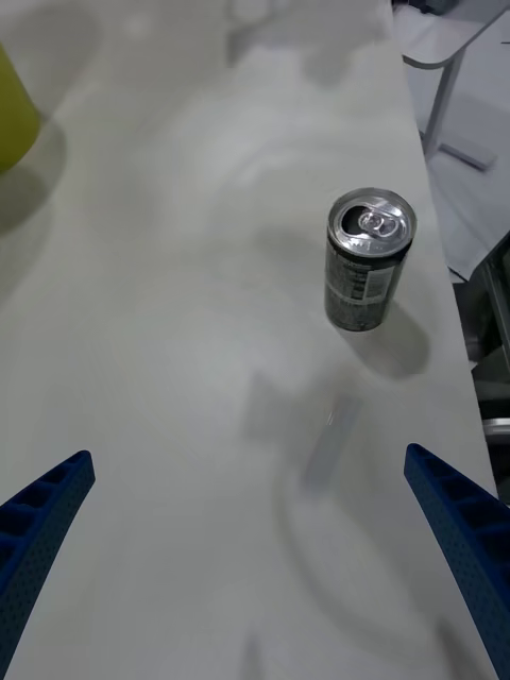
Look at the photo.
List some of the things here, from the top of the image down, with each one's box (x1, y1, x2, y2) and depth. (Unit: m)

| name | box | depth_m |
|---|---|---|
| white table | [0, 0, 494, 680] | 0.286 |
| white table | [394, 0, 509, 170] | 0.731 |
| black soda can | [325, 188, 416, 332] | 0.248 |

